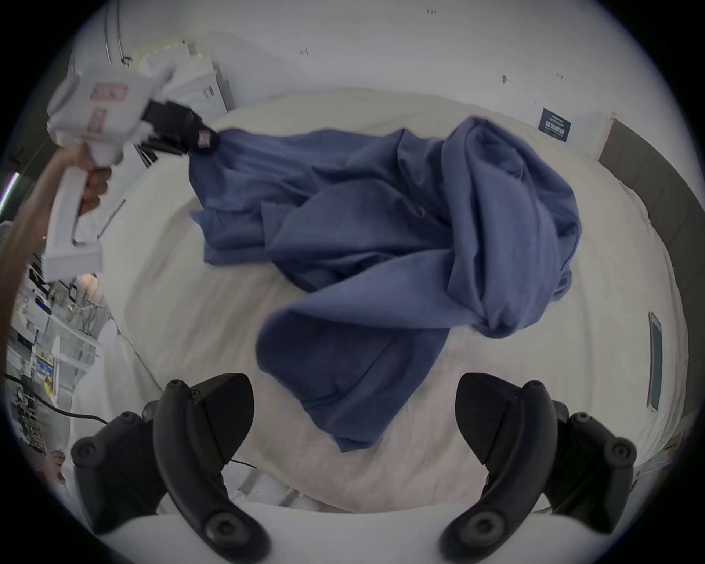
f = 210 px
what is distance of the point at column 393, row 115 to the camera About 35.8 centimetres from the camera.
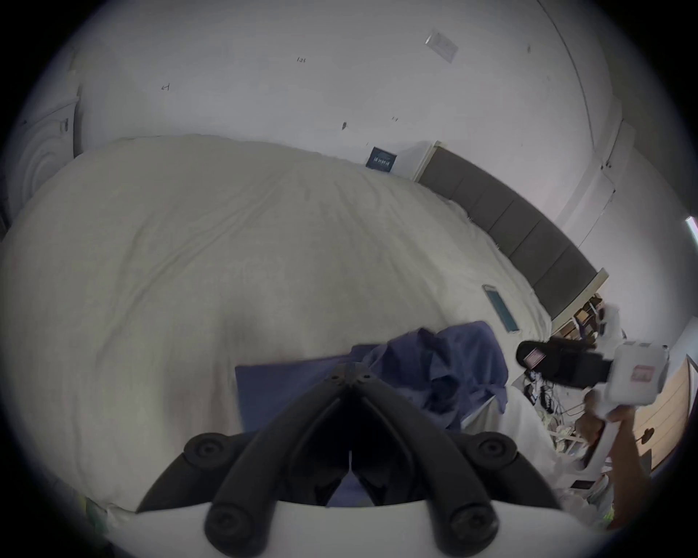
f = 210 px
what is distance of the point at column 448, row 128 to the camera About 105.9 centimetres from the camera.
